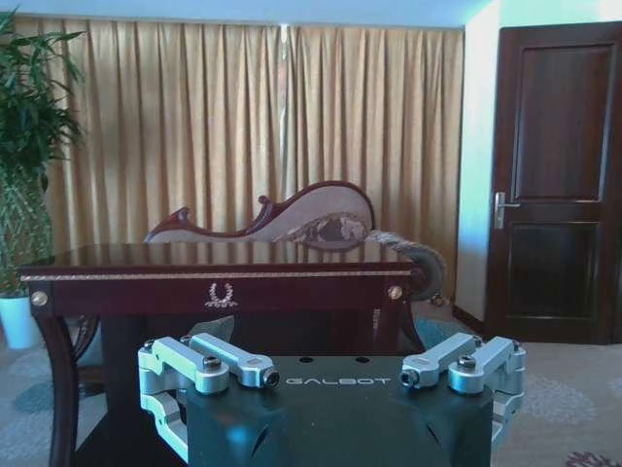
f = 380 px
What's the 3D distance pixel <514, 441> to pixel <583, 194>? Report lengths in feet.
approx 5.4 feet

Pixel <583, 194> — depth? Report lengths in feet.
Somewhere near 7.8 feet.

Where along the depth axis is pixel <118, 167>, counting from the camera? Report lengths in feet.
Depth: 10.3 feet.

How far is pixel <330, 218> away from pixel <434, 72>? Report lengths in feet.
5.8 feet

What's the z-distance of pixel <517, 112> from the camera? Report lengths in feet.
Looks like 7.8 feet.

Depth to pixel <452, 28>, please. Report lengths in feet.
Its depth is about 10.7 feet.

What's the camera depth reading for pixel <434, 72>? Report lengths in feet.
Depth: 10.8 feet.

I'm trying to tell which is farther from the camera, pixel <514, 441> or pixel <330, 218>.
pixel <330, 218>

